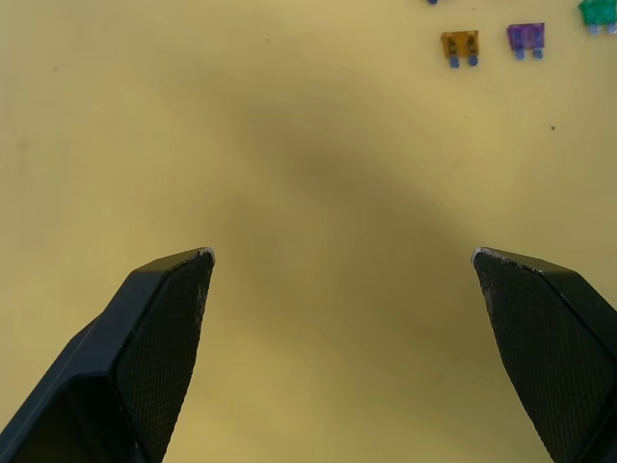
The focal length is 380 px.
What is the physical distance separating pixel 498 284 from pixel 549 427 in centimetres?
3.2

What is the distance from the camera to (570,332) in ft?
0.216

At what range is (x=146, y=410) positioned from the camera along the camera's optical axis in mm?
64

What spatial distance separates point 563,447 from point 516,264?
0.035 metres

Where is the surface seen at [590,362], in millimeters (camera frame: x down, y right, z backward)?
(22, 46, -61)

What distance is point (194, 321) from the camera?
9.0 cm

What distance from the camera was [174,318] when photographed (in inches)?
2.97

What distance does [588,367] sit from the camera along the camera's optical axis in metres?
0.061

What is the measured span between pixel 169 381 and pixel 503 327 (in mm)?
75

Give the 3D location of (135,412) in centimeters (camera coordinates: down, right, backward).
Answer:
(3.0, -2.8, -6.1)

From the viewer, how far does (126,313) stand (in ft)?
0.210

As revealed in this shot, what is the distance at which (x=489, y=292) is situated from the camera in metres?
0.096

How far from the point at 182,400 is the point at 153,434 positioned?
0.045 ft

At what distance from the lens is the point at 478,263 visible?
0.331ft

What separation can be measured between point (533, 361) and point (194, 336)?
0.074m

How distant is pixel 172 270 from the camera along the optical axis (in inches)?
2.98

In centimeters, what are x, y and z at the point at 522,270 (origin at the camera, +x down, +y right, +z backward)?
(0.9, 4.5, -8.0)
